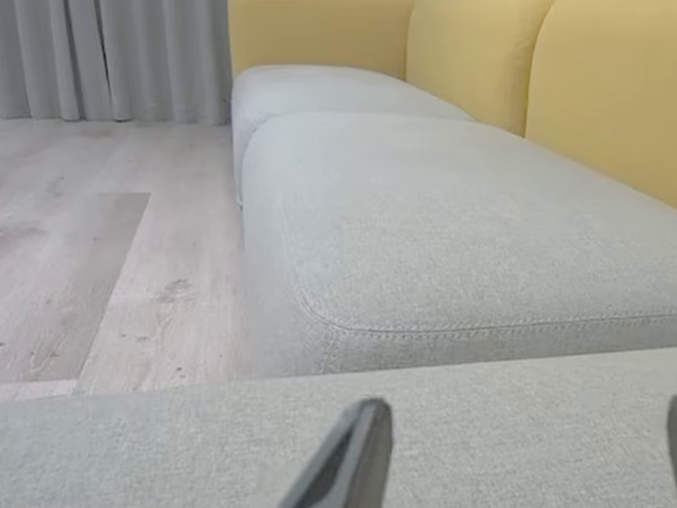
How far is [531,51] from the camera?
5.156ft

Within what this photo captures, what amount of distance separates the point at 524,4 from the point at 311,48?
119.5cm

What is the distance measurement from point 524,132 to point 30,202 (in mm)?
1352

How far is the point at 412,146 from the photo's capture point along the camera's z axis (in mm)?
1094

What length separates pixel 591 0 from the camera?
131.6 centimetres

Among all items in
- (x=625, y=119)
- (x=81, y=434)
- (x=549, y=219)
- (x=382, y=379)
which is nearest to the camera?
(x=81, y=434)

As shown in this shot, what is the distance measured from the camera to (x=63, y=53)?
133.60 inches

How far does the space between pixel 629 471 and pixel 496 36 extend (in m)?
1.592

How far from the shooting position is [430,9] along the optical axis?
2348 millimetres

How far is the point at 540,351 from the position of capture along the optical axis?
0.545 metres

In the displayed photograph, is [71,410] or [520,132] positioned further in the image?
[520,132]

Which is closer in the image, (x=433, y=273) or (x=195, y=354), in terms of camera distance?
(x=433, y=273)

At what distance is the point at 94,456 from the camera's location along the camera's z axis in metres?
0.309

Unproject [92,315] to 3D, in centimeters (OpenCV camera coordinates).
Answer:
(-43.0, 11.9, 139.9)

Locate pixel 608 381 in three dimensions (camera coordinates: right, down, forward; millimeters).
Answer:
(147, 68, 361)

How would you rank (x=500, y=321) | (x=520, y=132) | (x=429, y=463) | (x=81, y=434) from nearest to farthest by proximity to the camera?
(x=429, y=463), (x=81, y=434), (x=500, y=321), (x=520, y=132)

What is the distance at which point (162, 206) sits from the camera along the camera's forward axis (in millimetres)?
2140

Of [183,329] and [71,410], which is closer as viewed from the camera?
[71,410]

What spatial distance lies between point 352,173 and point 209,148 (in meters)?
2.067

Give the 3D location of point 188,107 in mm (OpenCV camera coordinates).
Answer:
(-637, -641, 3527)

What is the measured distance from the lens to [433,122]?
55.62 inches

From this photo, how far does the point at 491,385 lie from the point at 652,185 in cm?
81.0

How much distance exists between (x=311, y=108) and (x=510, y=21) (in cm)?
50.2
